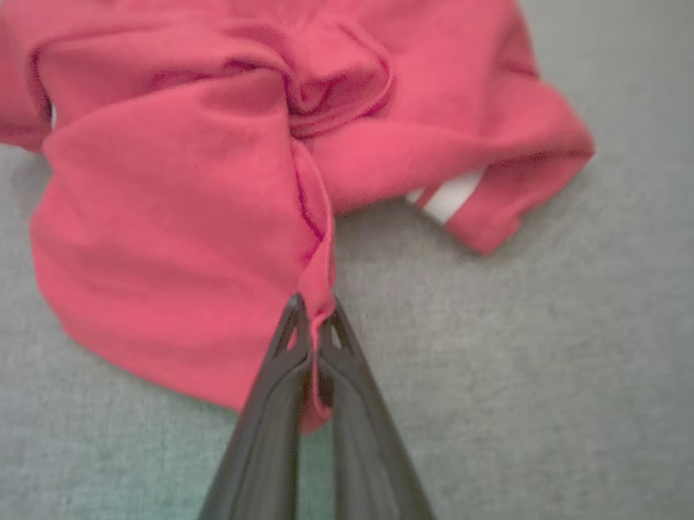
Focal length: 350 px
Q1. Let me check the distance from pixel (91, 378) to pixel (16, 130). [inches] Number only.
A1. 4.4

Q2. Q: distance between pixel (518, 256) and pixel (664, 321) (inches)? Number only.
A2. 2.1

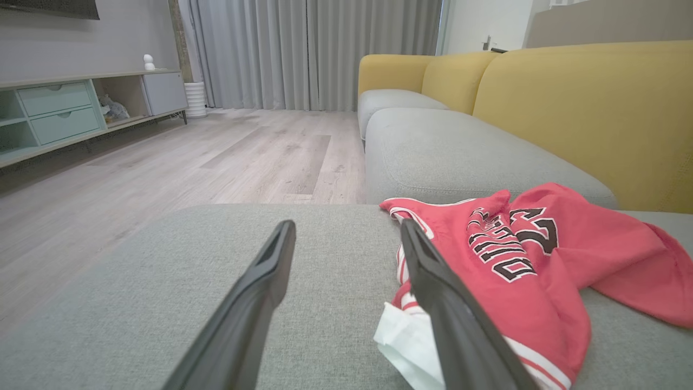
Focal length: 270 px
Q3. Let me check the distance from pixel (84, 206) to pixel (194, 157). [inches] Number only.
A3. 27.1

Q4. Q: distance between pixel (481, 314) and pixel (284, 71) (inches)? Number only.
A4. 147.4

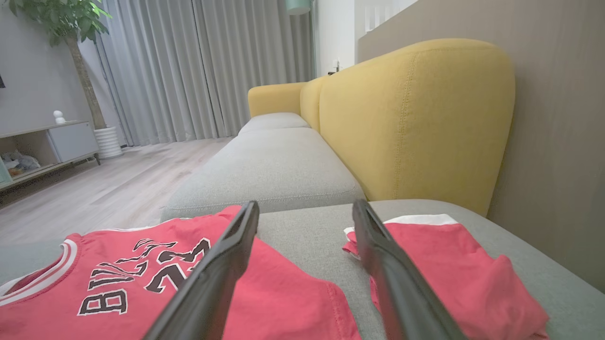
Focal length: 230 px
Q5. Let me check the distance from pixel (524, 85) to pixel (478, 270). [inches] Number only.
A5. 21.6

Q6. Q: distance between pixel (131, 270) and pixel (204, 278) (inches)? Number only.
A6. 12.2

